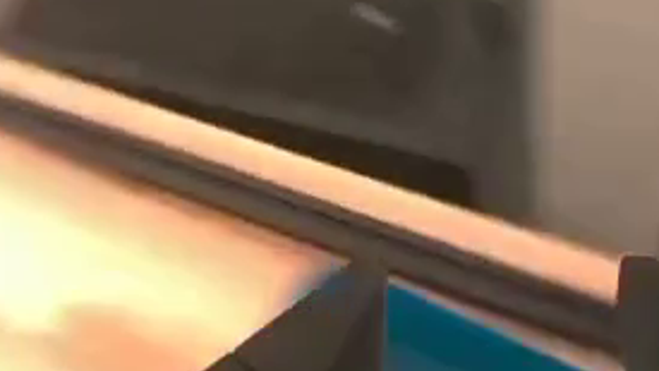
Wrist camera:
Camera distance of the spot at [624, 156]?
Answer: The spot at [624, 156] is at a depth of 129.9 centimeters.
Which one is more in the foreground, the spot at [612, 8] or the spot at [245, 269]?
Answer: Of the spot at [612, 8] and the spot at [245, 269], the lower depth value goes to the spot at [245, 269].
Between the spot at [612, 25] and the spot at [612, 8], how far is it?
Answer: The distance separating the spot at [612, 8] and the spot at [612, 25] is roughly 4.0 centimeters.
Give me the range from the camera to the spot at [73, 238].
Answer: The distance from the camera to the spot at [73, 238] is 44.3 centimeters.
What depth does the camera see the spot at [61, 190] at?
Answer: The image puts the spot at [61, 190] at a depth of 45.9 centimeters.
